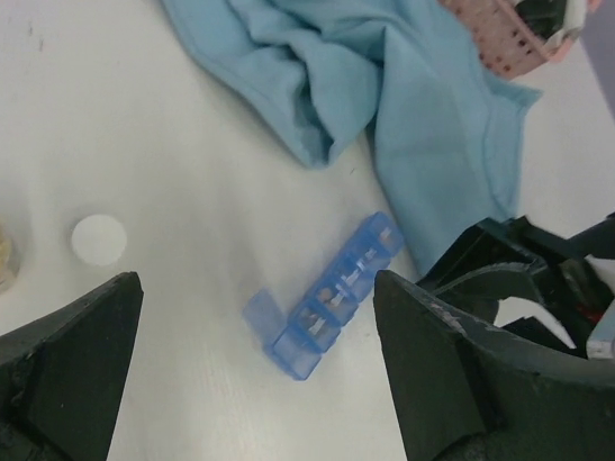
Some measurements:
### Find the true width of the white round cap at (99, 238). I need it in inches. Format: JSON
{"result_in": 1.5}

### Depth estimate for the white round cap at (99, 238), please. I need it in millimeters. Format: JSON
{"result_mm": 328}

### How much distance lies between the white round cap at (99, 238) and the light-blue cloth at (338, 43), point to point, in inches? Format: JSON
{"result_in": 11.2}

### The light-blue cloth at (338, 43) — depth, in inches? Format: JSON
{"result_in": 16.5}

